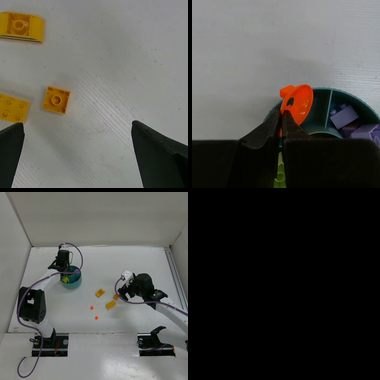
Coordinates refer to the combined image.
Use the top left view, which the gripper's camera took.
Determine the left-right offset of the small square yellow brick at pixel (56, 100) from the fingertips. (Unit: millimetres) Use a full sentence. Centering the tool tip on the small square yellow brick at pixel (56, 100) calls for a sideways translation of 32 mm left.
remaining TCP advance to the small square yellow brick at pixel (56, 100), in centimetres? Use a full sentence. The gripper's remaining advance to be level with the small square yellow brick at pixel (56, 100) is 8.2 cm.
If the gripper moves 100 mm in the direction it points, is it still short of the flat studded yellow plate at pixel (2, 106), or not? no
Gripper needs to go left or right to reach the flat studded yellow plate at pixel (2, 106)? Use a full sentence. In this image, the flat studded yellow plate at pixel (2, 106) sits on the gripper's left.
